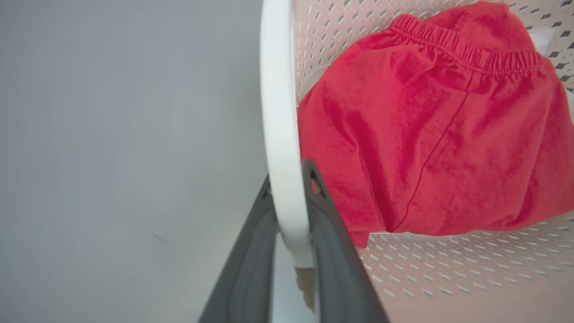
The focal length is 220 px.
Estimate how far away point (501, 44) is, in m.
0.160
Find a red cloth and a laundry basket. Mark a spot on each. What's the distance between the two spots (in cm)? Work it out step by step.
Red cloth: at (437, 129), depth ≈ 16.3 cm
Laundry basket: at (481, 276), depth ≈ 14.5 cm
Offset across the image ≈ 10.7 cm
Depth offset = 16.3 − 14.5 = 1.8 cm
Straight-line distance = √(offset across the image² + depth offset²) = √(10.7² + 1.8²) = 10.9 cm
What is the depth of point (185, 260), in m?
0.216
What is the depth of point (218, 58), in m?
0.232
